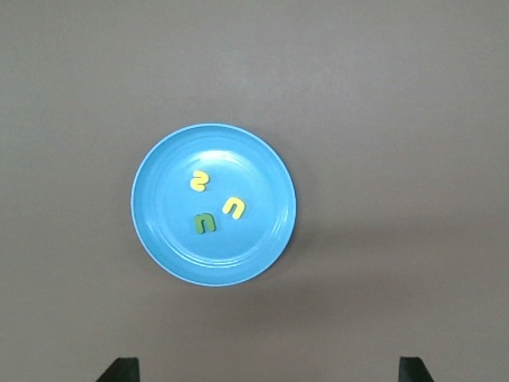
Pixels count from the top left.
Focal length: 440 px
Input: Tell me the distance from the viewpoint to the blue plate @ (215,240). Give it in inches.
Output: 21.6
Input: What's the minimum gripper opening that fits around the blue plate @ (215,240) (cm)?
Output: 19.6
